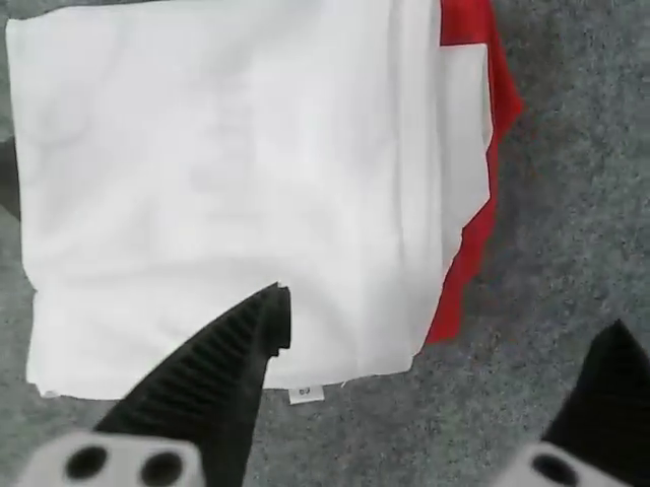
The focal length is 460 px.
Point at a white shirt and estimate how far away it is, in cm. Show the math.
Pixel: (224, 183)
Edge pixels: (21, 206), (487, 181)
Size in pixels = sqrt((487 - 21)**2 + (206 - 181)**2) = 467 px
Real size ~ 17.4 cm
Depth = focal length * real size / size in pixels = 460 * 17.4 / 467 = 17.1 cm
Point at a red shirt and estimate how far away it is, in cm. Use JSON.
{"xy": [505, 105], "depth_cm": 17.6}
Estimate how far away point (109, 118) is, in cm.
16.8
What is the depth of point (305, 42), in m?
0.15
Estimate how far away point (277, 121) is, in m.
0.16
